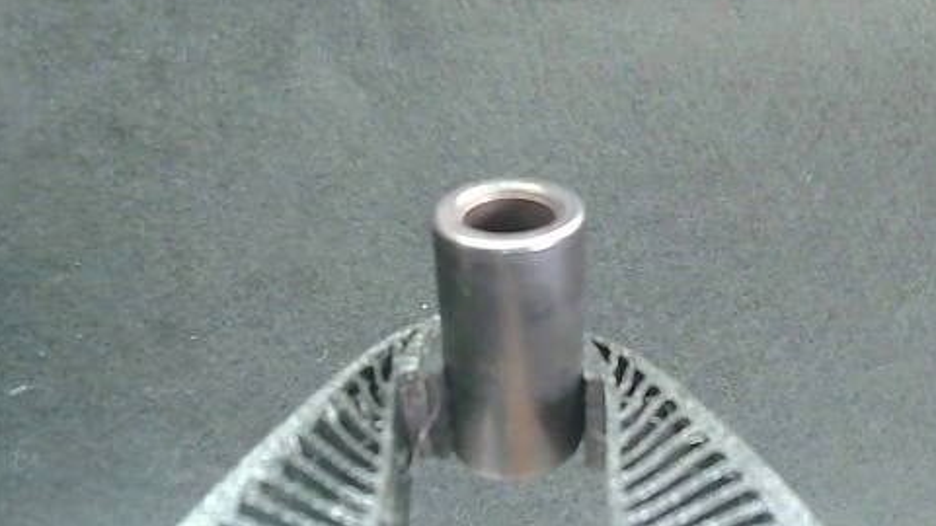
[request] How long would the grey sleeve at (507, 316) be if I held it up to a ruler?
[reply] Judging from the image, the grey sleeve at (507, 316) is about 1.7 inches long.
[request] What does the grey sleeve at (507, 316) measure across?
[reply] A grasp on the grey sleeve at (507, 316) requires a jaw opening of about 0.8 inches.
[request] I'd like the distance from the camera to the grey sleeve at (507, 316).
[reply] Relative to the camera, the grey sleeve at (507, 316) sits at a depth of 4.4 inches.
